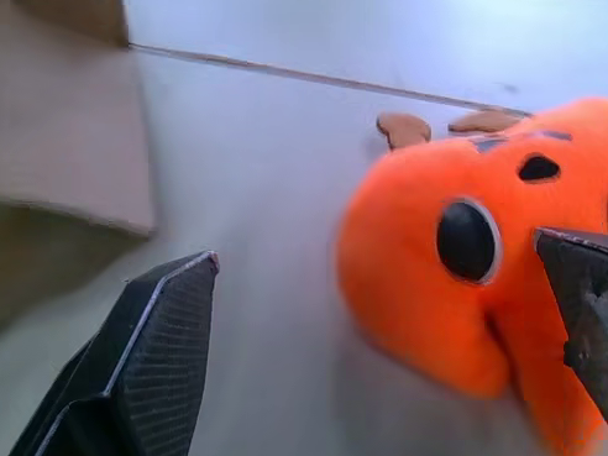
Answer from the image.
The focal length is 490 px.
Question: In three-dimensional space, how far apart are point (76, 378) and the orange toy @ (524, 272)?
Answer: 9 cm

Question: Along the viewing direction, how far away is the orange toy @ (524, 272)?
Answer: 10 cm

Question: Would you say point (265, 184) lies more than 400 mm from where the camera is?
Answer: no

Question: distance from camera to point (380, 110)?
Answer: 19 cm

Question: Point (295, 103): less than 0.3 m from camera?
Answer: yes

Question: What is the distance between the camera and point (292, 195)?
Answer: 16 cm

